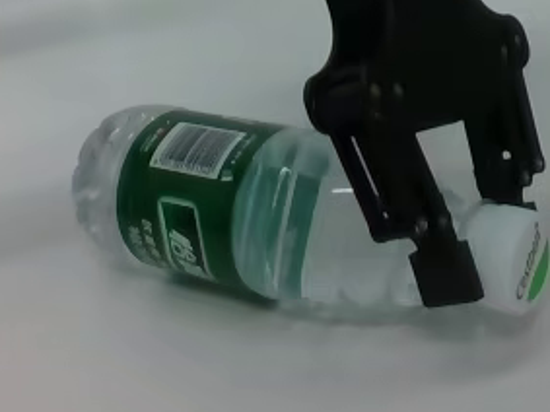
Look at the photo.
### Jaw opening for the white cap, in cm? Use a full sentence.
A grasp on the white cap requires a jaw opening of about 2.4 centimetres.

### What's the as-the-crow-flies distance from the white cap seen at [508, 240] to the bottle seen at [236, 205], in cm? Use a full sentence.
In the real scene, the white cap seen at [508, 240] and the bottle seen at [236, 205] are separated by 9.1 centimetres, point to point.

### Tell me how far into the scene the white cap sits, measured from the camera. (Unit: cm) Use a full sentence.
From the look of it, the white cap is 35.7 centimetres from the camera.

